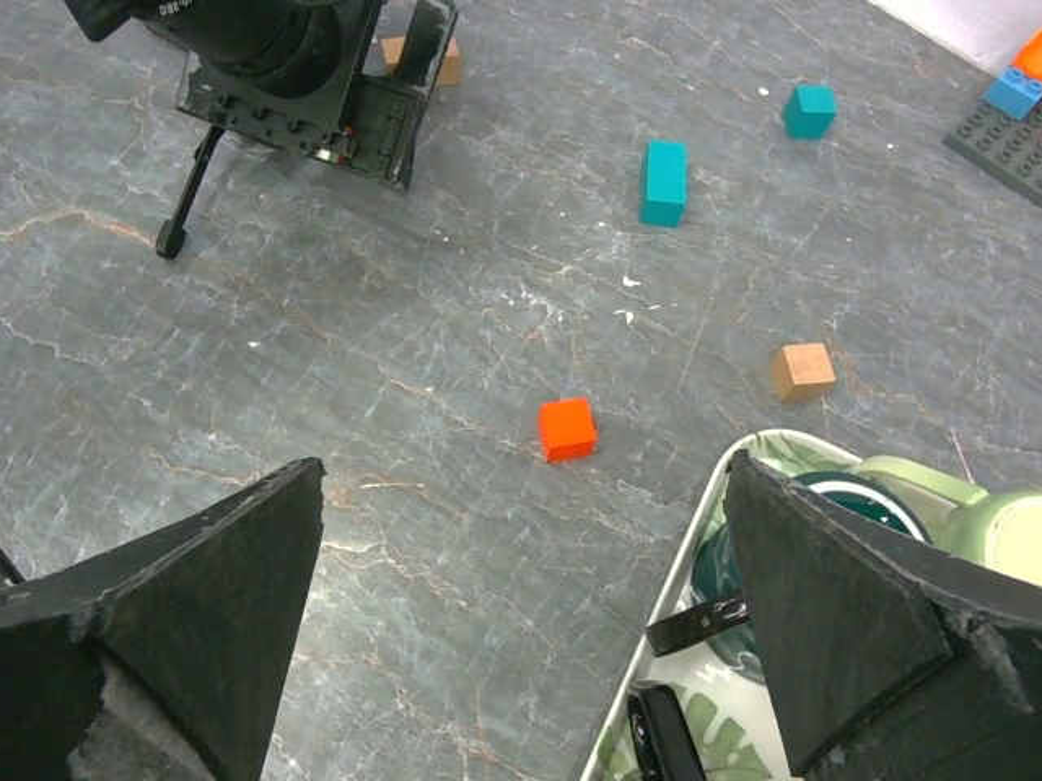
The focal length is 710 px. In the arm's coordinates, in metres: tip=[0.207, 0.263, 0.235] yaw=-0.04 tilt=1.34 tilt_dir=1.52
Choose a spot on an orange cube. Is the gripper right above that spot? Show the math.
Orange cube: at (565, 415)
Where the gripper would land: (498, 621)
Error right in the picture ≈ 0.033 m
Error up in the picture ≈ 0.101 m
Picture right, in the arm's axes = (cos(yaw), sin(yaw)) = (cos(-0.04), sin(-0.04)) = (0.999, -0.040)
Picture up, in the arm's axes = (-sin(yaw), cos(yaw)) = (0.040, 0.999)
Move = error right · picture right + error up · picture up = 0.033 · (0.999, -0.040) + 0.101 · (0.040, 0.999) = (0.037, 0.100) m
Goal = tip + move = (0.207, 0.263) + (0.037, 0.100) = (0.244, 0.363) m
Length of the move = √(0.037² + 0.100²) = 0.107 m
Lined up (within 0.02 m)? 0.107 ≥ 0.02, so no
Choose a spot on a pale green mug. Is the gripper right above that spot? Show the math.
Pale green mug: at (1024, 532)
Where the gripper would land: (498, 621)
Error right in the picture ≈ 0.216 m
Error up in the picture ≈ 0.025 m
Picture right, in the arm's axes = (cos(yaw), sin(yaw)) = (cos(-0.04), sin(-0.04)) = (0.999, -0.040)
Picture up, in the arm's axes = (-sin(yaw), cos(yaw)) = (0.040, 0.999)
Move = error right · picture right + error up · picture up = 0.216 · (0.999, -0.040) + 0.025 · (0.040, 0.999) = (0.217, 0.016) m
Goal = tip + move = (0.207, 0.263) + (0.217, 0.016) = (0.424, 0.279) m
Length of the move = √(0.217² + 0.016²) = 0.218 m
Lined up (within 0.02 m)? 0.218 ≥ 0.02, so no
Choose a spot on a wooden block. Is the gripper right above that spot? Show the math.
Wooden block: at (805, 375)
Where the gripper would land: (498, 621)
Error right in the picture ≈ 0.168 m
Error up in the picture ≈ 0.130 m
Picture right, in the arm's axes = (cos(yaw), sin(yaw)) = (cos(-0.04), sin(-0.04)) = (0.999, -0.040)
Picture up, in the arm's axes = (-sin(yaw), cos(yaw)) = (0.040, 0.999)
Move = error right · picture right + error up · picture up = 0.168 · (0.999, -0.040) + 0.130 · (0.040, 0.999) = (0.173, 0.123) m
Goal = tip + move = (0.207, 0.263) + (0.173, 0.123) = (0.380, 0.386) m
Length of the move = √(0.173² + 0.123²) = 0.212 m
Lined up (within 0.02 m)? 0.212 ≥ 0.02, so no
